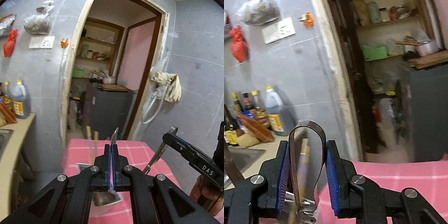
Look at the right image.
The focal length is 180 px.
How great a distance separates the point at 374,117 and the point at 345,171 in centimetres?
165.8

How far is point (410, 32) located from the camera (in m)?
1.757

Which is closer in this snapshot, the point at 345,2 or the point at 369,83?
the point at 345,2

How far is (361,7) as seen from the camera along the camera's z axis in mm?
1728

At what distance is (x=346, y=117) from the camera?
33.33 inches

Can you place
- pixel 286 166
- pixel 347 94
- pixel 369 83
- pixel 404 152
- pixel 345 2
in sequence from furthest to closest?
1. pixel 369 83
2. pixel 404 152
3. pixel 345 2
4. pixel 347 94
5. pixel 286 166

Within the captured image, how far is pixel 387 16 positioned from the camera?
1.710 metres

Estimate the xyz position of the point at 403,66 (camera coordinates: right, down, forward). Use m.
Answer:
(0.544, -0.350, 1.308)

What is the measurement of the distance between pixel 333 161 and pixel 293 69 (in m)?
0.775

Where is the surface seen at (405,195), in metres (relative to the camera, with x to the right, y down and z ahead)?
(0.034, 0.038, 0.071)

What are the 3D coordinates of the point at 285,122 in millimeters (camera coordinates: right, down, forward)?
(-246, 54, 841)

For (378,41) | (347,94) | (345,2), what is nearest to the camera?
(347,94)

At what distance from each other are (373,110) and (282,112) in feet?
3.536

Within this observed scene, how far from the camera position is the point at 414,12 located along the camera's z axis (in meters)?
1.614

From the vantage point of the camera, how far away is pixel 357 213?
7.0 centimetres

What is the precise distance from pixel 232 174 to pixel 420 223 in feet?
0.563

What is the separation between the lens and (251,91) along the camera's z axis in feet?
3.044

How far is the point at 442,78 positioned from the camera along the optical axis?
97.7 cm

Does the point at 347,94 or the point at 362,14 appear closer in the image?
the point at 347,94

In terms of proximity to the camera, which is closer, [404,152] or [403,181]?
[403,181]

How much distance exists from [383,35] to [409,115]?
3.400 ft

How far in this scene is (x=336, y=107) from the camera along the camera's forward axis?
83.2cm

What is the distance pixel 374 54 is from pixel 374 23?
36.7 centimetres
